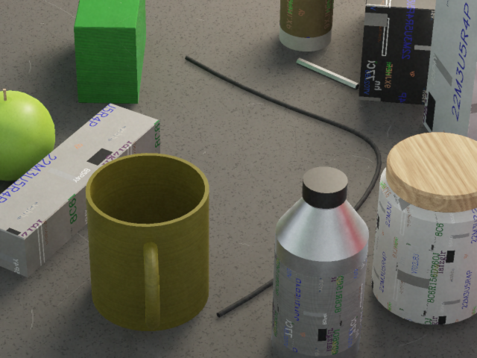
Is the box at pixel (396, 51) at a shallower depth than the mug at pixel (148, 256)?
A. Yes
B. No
B. No
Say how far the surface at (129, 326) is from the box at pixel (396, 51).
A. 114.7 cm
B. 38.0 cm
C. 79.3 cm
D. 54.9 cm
B. 38.0 cm
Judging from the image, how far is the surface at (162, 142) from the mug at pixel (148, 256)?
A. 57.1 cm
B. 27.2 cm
B. 27.2 cm
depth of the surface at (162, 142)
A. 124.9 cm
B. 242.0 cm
A. 124.9 cm
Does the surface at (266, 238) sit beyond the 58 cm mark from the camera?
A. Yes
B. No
A. Yes
